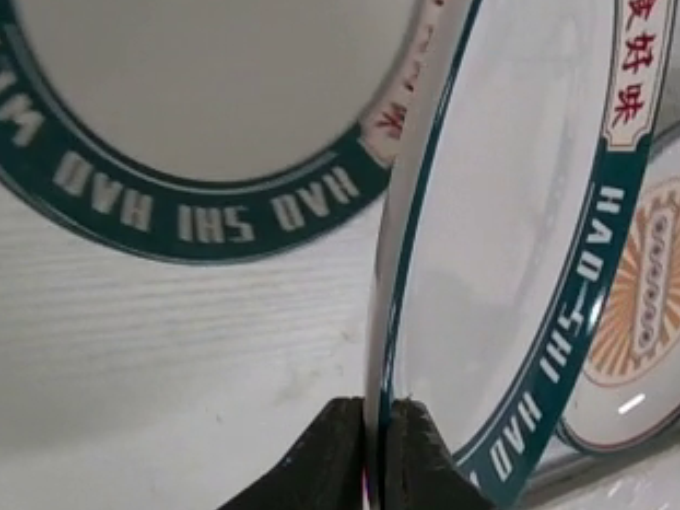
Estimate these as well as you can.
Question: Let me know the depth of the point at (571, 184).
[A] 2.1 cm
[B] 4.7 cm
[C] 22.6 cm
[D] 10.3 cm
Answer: C

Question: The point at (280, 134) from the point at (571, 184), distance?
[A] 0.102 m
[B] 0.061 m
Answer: A

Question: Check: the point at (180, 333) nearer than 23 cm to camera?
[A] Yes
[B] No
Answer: B

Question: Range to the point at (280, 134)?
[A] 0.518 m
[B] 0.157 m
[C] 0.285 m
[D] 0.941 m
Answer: C

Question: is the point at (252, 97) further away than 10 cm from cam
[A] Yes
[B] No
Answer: A

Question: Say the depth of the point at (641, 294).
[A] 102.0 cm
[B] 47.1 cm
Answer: B

